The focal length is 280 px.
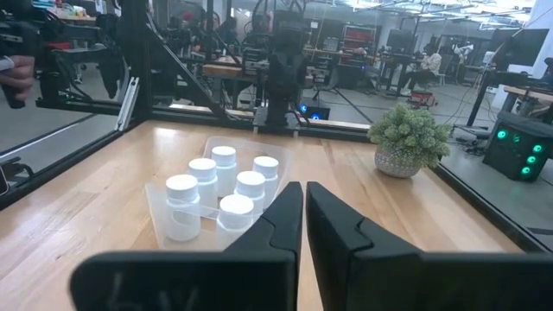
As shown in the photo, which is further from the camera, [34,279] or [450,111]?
[450,111]

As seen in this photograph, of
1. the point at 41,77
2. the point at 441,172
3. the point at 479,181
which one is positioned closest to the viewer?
the point at 441,172

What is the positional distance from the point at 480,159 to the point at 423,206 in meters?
3.936

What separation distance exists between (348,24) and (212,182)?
196.83 inches

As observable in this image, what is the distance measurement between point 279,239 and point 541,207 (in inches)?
138.01

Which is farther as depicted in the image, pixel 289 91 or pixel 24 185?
pixel 289 91

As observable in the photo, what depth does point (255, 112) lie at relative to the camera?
0.868 metres

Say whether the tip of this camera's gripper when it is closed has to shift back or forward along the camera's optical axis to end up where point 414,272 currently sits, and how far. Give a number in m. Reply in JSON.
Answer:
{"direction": "back", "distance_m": 0.069}

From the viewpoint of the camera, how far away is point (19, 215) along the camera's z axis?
35.5 cm

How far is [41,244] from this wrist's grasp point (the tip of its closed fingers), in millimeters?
356

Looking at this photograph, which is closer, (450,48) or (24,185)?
(24,185)

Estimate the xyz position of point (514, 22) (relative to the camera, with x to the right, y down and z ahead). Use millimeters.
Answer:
(3536, -1958, 4119)

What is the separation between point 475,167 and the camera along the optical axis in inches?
131.07

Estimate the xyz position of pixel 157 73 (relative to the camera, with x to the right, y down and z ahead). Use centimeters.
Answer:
(-31.3, -21.3, 73.3)

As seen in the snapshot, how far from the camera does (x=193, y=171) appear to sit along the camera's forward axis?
14.13 inches

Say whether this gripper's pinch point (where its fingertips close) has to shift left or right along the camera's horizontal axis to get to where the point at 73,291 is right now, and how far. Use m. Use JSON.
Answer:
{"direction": "left", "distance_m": 0.037}

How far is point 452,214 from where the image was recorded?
474 mm

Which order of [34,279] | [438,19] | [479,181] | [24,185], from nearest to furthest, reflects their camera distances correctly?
[34,279], [24,185], [479,181], [438,19]

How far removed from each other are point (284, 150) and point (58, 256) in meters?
0.446

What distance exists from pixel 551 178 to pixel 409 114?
12.604 ft

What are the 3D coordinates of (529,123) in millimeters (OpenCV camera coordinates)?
(2913, -354, 3193)

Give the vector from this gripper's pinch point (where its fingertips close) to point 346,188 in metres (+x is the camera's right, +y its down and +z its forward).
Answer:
(0.118, 0.044, 0.408)

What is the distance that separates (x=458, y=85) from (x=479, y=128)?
858 mm

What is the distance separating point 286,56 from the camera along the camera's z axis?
0.576m

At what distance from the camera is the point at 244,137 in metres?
0.706

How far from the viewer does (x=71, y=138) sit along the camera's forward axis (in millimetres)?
578

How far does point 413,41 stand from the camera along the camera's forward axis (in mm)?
4548
